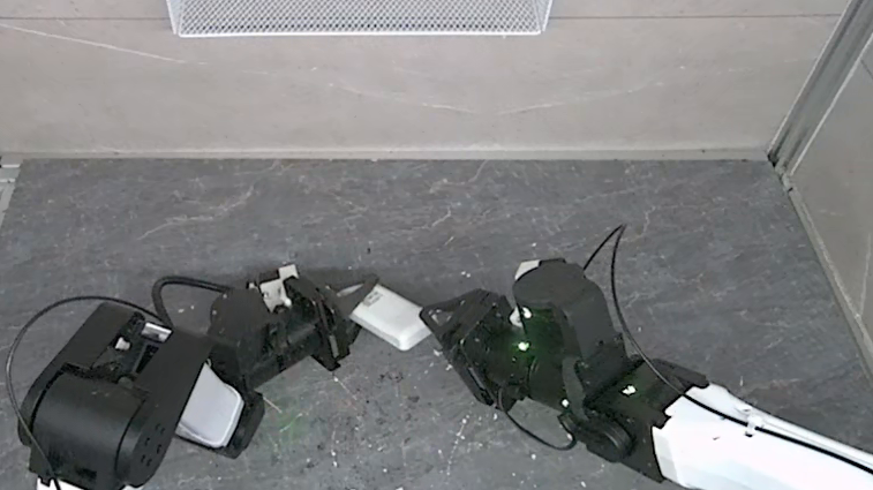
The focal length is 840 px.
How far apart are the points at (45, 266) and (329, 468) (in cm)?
47.2
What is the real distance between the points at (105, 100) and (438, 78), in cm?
46.8
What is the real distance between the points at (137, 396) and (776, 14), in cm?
95.0
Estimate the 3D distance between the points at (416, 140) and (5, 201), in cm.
60.1
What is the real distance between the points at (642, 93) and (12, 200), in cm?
90.5
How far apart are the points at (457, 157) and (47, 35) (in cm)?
58.8
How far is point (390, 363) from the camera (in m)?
1.011
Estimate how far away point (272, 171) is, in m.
1.223
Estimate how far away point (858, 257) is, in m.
1.119
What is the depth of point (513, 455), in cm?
94.1
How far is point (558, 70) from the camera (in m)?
1.158
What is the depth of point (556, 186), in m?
1.202
